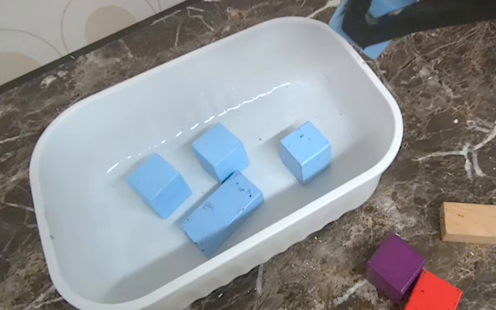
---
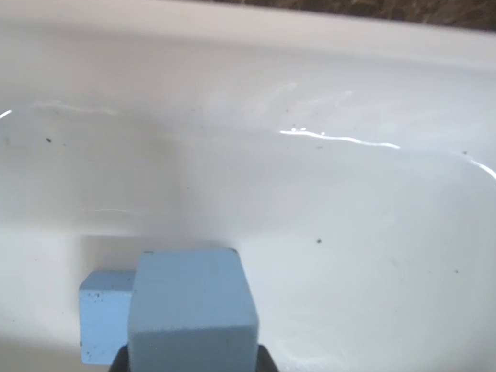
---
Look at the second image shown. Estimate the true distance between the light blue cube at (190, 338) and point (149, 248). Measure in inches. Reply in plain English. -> My estimate is 2.4 inches.
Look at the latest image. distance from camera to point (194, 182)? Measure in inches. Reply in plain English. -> Approximately 4.8 inches.
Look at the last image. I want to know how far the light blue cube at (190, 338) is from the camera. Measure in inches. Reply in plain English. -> I'd estimate 2.8 inches.
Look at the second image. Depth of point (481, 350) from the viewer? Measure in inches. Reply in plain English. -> It's roughly 5.7 inches from the lens.
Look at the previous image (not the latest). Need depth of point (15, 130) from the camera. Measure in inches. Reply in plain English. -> Roughly 16.4 inches from the viewpoint.
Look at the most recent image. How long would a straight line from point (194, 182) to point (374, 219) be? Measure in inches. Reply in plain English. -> That's roughly 2.8 inches.
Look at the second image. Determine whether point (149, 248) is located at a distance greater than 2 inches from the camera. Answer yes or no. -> Yes.
